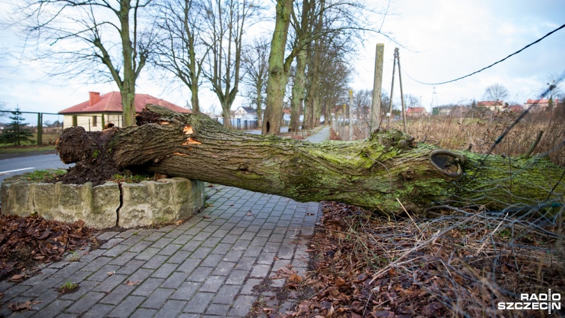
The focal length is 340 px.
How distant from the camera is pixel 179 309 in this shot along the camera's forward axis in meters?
2.71

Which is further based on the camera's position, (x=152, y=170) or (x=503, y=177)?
(x=152, y=170)

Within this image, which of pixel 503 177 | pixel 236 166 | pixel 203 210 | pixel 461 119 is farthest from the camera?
pixel 461 119

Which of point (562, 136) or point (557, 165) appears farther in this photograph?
point (562, 136)

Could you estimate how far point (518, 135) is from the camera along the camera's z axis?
5652 millimetres

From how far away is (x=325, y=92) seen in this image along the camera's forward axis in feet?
128

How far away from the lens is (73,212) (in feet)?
14.0

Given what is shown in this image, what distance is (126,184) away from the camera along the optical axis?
4383 mm

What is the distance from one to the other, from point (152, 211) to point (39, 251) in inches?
50.3

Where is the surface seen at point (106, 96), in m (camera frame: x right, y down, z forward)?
(-24.59, -8.77, 47.31)

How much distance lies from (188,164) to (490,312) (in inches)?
155

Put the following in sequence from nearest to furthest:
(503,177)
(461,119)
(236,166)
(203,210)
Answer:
(503,177) → (236,166) → (203,210) → (461,119)

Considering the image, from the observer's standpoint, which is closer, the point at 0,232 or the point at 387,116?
the point at 0,232

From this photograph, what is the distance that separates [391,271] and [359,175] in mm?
1424

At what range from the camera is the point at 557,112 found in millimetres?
5020

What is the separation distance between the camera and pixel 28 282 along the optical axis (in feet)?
10.0

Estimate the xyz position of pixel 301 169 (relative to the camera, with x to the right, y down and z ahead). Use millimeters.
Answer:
(241, 137, 4254)

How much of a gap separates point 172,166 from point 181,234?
41.4 inches

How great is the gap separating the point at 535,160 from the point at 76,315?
4235 mm

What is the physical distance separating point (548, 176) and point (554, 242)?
1294 mm

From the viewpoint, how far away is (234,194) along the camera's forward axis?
6789 mm

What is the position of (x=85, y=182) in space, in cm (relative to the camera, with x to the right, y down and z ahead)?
(-259, 31, 444)

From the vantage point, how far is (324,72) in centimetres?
2816
